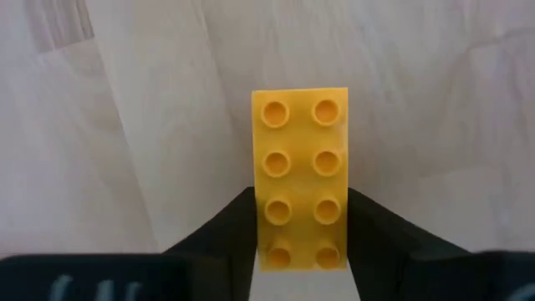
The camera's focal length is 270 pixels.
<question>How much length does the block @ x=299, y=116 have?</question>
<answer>About 2.4 inches</answer>
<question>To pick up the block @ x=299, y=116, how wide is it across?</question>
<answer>About 1.2 inches</answer>
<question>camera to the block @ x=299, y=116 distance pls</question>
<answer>About 3.5 inches</answer>
